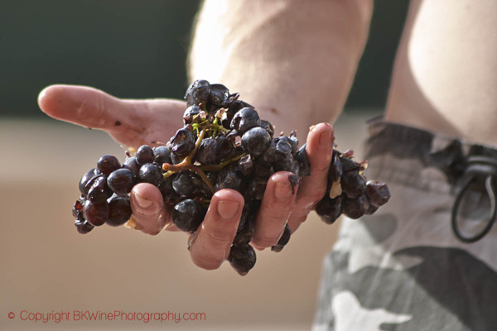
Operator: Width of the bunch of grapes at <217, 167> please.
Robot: 10.6 cm.
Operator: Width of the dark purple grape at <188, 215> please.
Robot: 1.7 cm.
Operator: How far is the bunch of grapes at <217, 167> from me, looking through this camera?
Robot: 46.5 cm.
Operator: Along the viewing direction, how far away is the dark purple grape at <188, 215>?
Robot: 46.1 cm.
